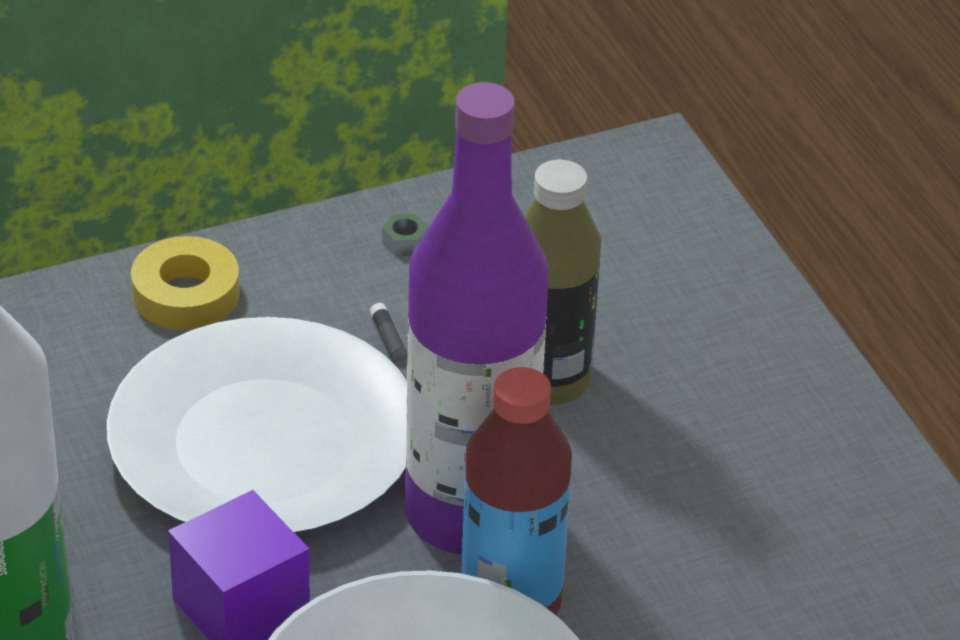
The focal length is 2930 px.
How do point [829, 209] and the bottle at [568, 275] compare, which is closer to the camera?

Going with the bottle at [568, 275].

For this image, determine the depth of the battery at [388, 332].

I'd estimate 1.81 meters.

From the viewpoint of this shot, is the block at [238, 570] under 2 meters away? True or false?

true

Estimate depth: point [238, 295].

Its depth is about 1.84 meters.

